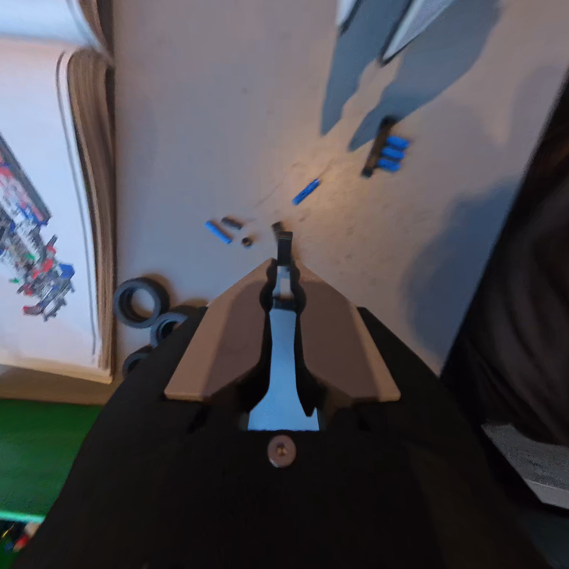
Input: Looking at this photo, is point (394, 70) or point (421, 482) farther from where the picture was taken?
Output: point (394, 70)
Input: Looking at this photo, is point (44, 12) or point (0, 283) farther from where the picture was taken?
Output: point (0, 283)
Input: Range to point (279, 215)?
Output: roughly 7.5 inches
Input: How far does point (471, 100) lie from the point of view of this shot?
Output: roughly 6.5 inches
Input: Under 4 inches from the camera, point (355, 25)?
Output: no
